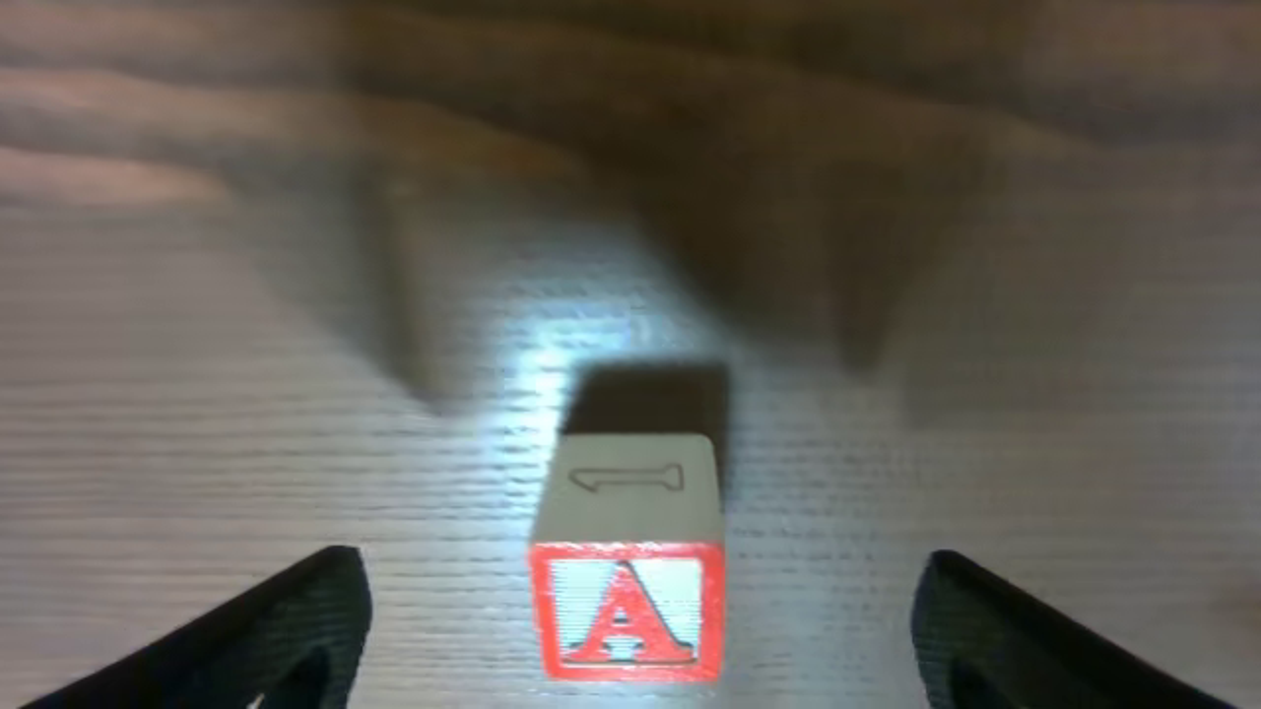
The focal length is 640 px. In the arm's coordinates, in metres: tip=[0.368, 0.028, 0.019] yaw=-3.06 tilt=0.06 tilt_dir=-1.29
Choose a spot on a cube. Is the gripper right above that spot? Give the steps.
Cube: at (625, 572)
Going straight down, the gripper lands at: (629, 581)
Gap right in the picture ≈ -0.001 m
Gap up in the picture ≈ 0.003 m
Picture right, in the arm's axes = (cos(yaw), sin(yaw)) = (cos(-3.06), sin(-3.06)) = (-0.997, -0.082)
Picture up, in the arm's axes = (-sin(yaw), cos(yaw)) = (0.082, -0.997)
Move = gap right × picture right + gap up × picture up = -0.001 × (-0.997, -0.082) + 0.003 × (0.082, -0.997) = (0.001, -0.003) m
New position = tip + move = (0.368, 0.028) + (0.001, -0.003) = (0.369, 0.025) m
Length of the move = √(0.001² + (-0.003)²) = 0.003 m
Lined up (within 0.02 m)? 0.003 < 0.02, so yes
